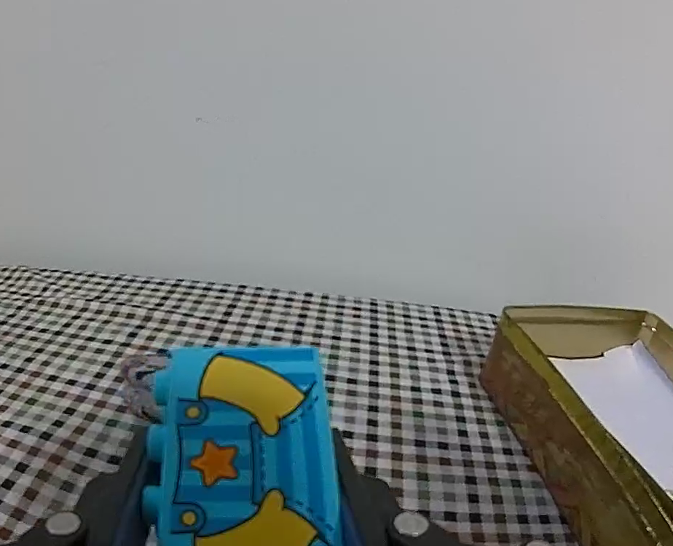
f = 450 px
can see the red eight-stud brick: no
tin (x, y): x=585, y=456
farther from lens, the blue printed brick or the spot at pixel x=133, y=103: spot at pixel x=133, y=103
